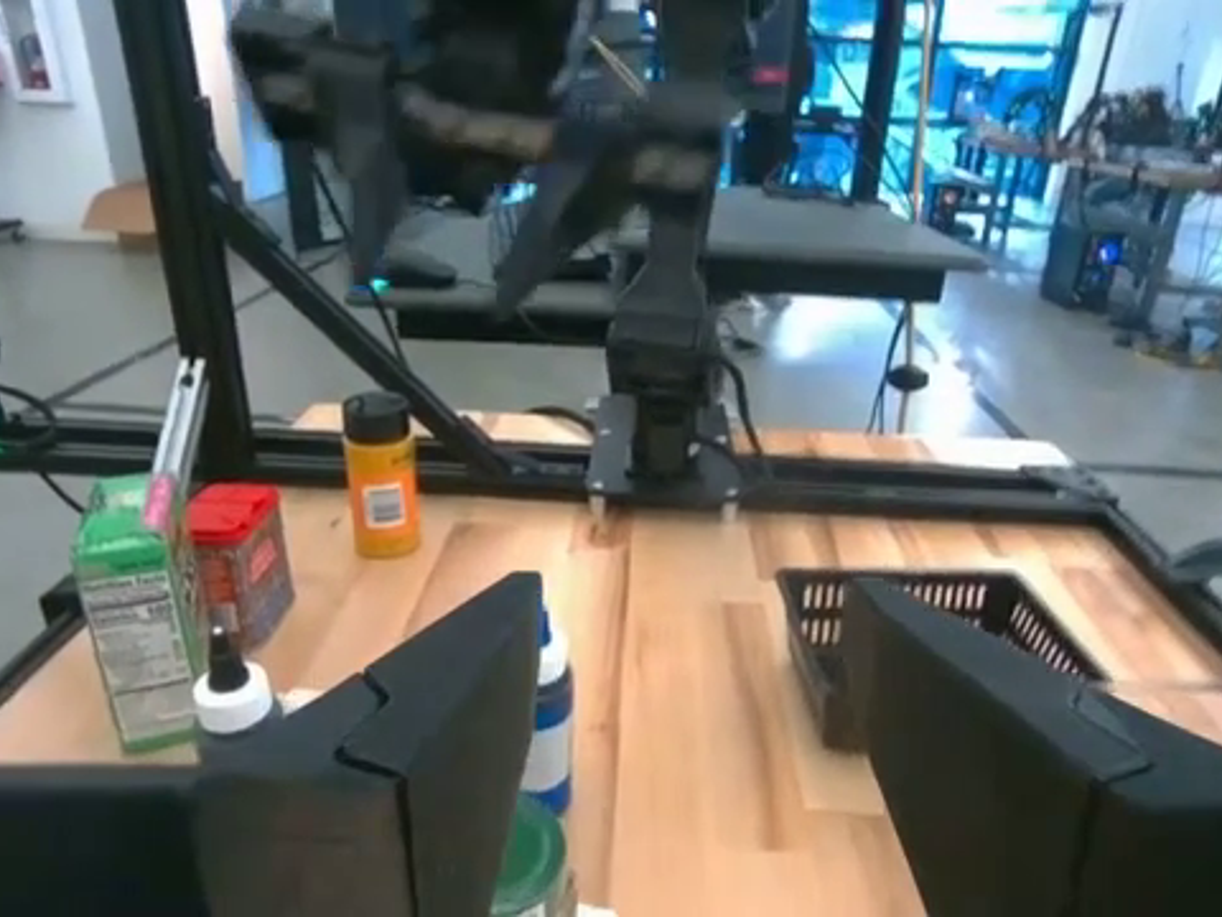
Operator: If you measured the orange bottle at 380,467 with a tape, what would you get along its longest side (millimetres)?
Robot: 116mm
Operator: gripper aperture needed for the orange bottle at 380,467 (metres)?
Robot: 0.046m
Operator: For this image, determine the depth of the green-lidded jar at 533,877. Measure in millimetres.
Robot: 242mm
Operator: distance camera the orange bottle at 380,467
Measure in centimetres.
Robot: 56.5cm
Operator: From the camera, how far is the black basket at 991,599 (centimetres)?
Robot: 51.2cm
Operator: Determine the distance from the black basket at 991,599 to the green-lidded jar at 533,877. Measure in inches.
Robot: 14.6in
